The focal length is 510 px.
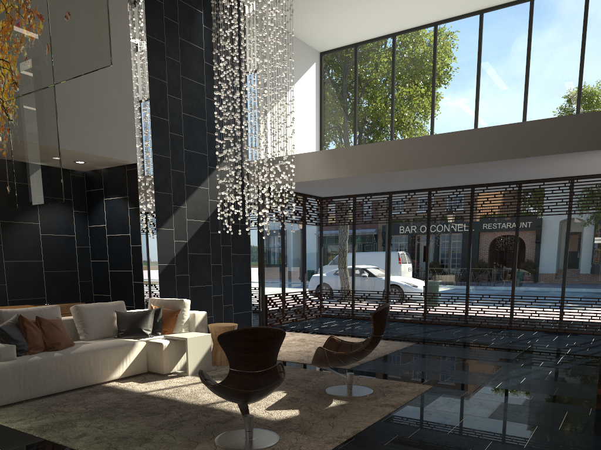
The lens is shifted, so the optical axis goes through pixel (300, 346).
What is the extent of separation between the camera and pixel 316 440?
12.5 ft

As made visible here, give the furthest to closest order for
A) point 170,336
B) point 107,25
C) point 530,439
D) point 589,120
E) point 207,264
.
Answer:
point 207,264 → point 589,120 → point 170,336 → point 530,439 → point 107,25

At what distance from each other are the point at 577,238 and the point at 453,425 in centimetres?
668

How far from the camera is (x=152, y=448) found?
368 centimetres

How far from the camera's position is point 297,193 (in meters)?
10.9

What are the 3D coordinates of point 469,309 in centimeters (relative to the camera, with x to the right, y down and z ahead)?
(342, -74, 1024)

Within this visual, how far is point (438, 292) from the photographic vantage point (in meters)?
10.6

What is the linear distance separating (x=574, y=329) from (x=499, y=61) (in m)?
5.16

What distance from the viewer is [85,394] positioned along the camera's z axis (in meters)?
5.21

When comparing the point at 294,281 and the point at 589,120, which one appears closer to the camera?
the point at 589,120

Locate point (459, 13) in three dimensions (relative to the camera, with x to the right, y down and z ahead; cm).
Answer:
(299, -628, 954)

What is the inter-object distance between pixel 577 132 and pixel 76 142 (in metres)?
6.74

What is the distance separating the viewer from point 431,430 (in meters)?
4.07

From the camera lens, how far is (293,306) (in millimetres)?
11160

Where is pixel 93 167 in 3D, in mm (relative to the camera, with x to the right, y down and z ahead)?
(-3239, -2792, 7901)

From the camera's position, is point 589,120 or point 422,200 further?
point 422,200

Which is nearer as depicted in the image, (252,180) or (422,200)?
(252,180)

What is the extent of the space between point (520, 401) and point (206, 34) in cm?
769

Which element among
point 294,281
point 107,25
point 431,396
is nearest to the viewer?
point 107,25

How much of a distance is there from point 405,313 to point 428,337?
223cm

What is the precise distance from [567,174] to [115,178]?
7553 mm

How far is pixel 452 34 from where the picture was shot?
32.0ft

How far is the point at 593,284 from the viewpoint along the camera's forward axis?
9.06 meters
